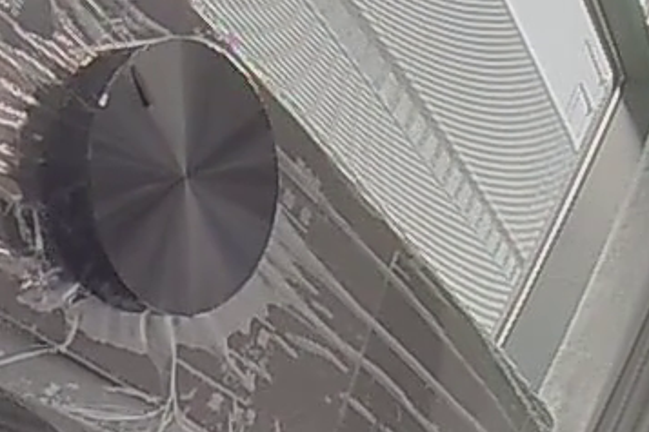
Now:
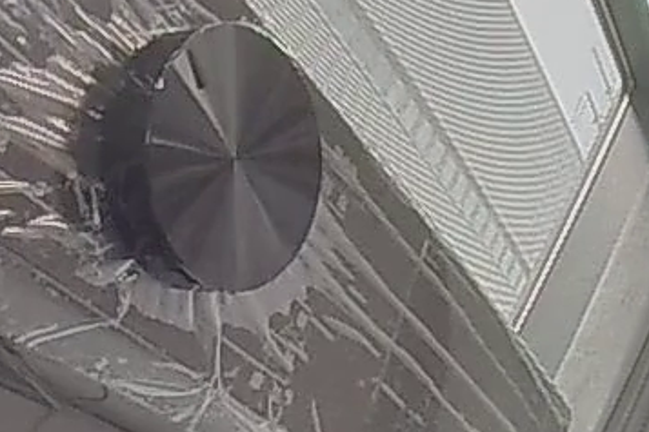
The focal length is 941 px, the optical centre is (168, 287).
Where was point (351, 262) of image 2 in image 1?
[315, 275]
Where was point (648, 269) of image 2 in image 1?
[640, 263]
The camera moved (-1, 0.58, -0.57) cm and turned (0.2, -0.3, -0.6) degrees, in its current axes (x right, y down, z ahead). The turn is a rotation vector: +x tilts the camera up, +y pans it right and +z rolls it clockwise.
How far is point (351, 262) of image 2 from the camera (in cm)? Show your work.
Match in image 1: (315, 275)
Lens distortion: small
Without the rotation = (315, 275) rotated by (-0.2, 0.3, 0.6) degrees = (320, 280)
Disparity in x = 320 − 351 = -31 px
Pixels from centre = 320 − 168 = 152 px
Depth = (focal length × move right − pixels from centre × move ahead) / disparity = (941 × (-1) − 152 × (-0.57)) / (-31) = (-941 − (-86.64)) / (-31) = -854.36 / (-31) = 27.6 cm
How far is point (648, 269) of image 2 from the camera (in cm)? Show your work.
Match in image 1: (640, 263)
Lens distortion: too large to triangulate
Depth ≈ 185.1 cm
